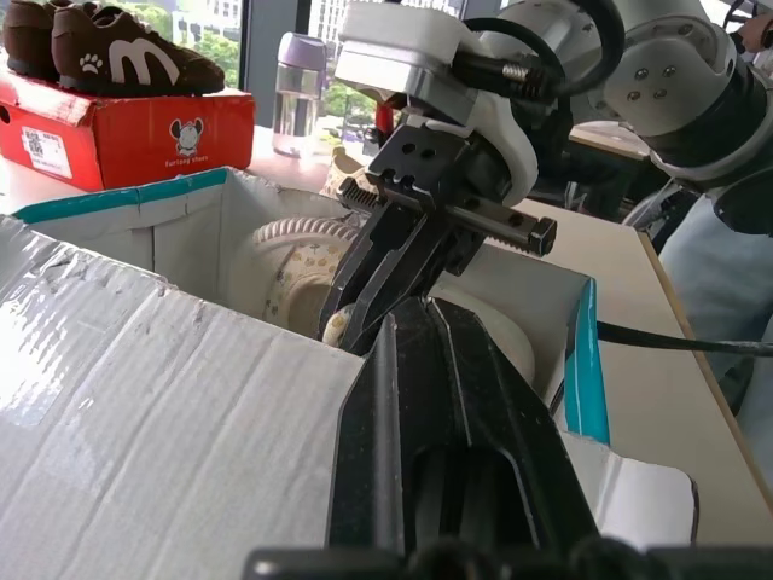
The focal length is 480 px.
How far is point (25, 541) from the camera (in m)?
0.130
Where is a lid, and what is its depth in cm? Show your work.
Position in the image: (302, 51)
Opposite edges: (279, 46), (325, 56)
Size in the image = sqrt((325 - 279)**2 + (56 - 46)**2) = 47 px
Real size ~ 6.4 cm
Depth = focal length * real size / size in the image = 480 * 6.4 / 47 = 65.4 cm
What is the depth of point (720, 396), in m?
0.327
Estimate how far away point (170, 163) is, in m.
0.486
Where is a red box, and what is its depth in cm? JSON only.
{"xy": [98, 144], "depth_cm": 41.2}
